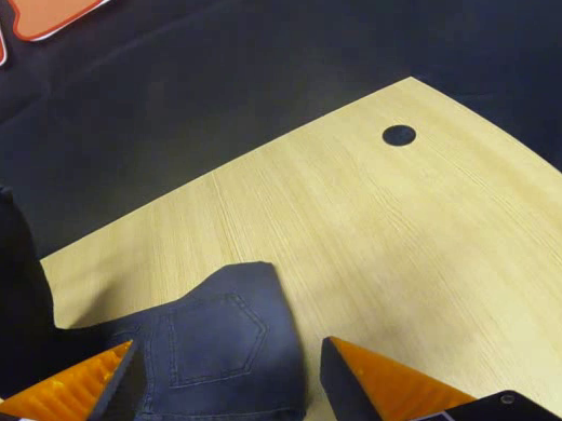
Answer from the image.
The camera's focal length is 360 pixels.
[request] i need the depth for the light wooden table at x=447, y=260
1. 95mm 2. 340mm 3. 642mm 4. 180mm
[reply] 2.
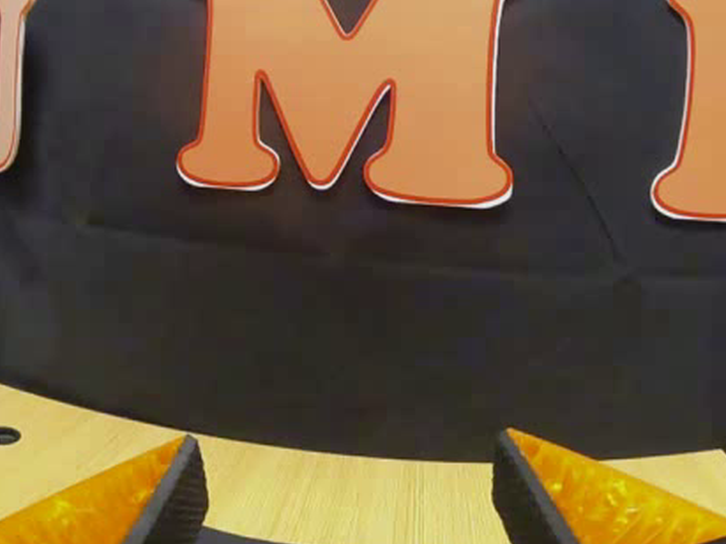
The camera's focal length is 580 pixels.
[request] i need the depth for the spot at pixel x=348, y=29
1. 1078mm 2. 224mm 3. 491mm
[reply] 3.
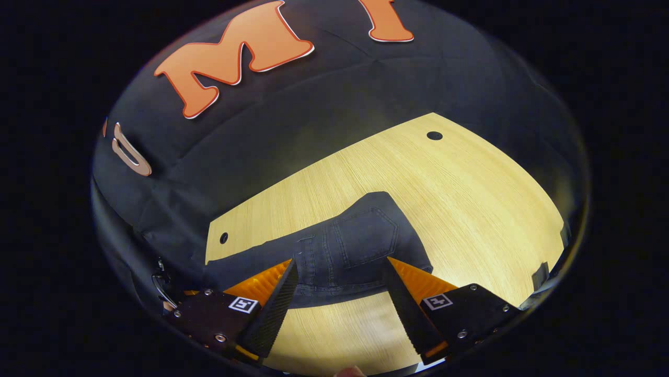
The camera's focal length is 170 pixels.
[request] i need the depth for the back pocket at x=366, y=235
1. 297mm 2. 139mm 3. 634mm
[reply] 1.
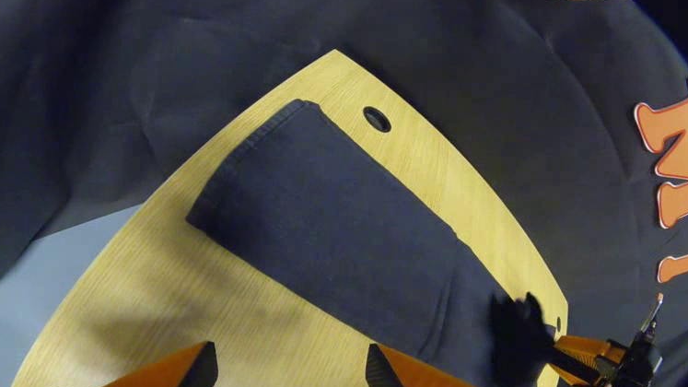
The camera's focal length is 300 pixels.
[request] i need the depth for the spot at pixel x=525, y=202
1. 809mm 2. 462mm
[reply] 2.
